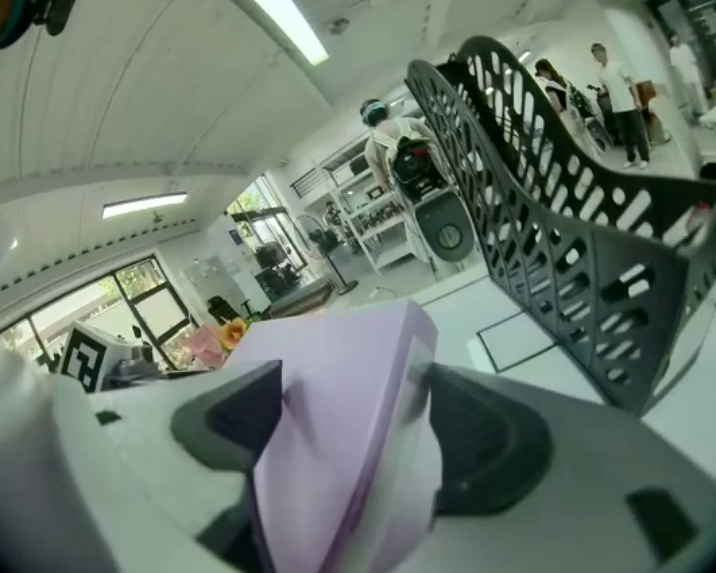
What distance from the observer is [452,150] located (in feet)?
0.630

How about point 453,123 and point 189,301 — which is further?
point 189,301

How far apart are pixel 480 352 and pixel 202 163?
12.059 feet

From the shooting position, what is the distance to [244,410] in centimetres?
6.6

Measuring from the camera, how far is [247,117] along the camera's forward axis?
1947 millimetres

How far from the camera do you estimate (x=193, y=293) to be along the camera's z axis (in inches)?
128.31

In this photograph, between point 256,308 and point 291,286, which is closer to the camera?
point 256,308

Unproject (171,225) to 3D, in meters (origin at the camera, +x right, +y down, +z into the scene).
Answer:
(-3.785, -1.153, 3.146)

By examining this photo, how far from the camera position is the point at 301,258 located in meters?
6.238

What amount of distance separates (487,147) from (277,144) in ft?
12.859

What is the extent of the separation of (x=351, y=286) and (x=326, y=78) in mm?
3179

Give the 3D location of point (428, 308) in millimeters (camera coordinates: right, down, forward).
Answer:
(115, 36, 324)

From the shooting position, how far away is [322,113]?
2.593 metres

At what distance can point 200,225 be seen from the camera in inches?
148.95

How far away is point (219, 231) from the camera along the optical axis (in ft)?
13.978

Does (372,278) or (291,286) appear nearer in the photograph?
(372,278)

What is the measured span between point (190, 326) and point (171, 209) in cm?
222.7
